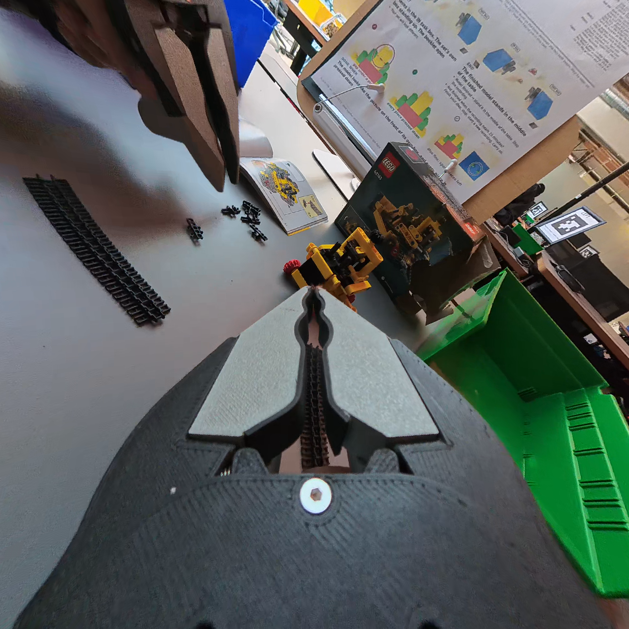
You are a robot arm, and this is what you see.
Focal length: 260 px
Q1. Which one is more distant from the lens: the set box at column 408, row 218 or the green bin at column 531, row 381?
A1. the green bin

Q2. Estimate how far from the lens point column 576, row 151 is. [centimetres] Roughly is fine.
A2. 469cm

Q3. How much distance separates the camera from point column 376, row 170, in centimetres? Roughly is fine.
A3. 31cm

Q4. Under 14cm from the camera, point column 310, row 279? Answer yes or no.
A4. no

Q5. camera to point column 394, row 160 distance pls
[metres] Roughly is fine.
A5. 0.29m

